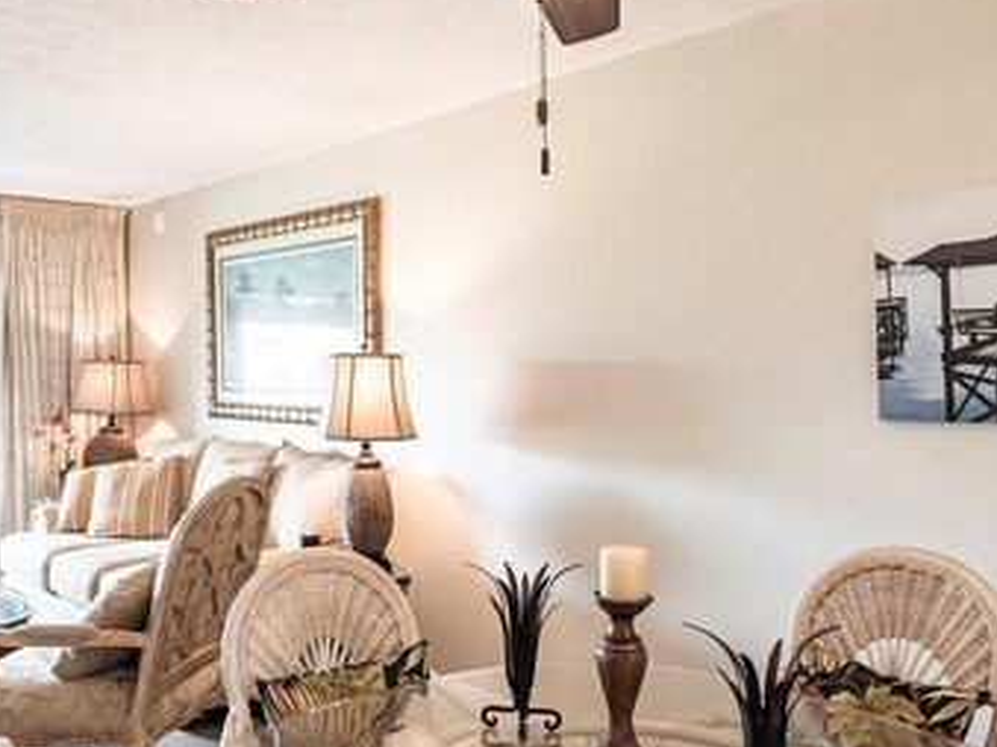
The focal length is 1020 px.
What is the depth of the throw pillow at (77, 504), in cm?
526.2
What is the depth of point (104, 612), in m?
2.93
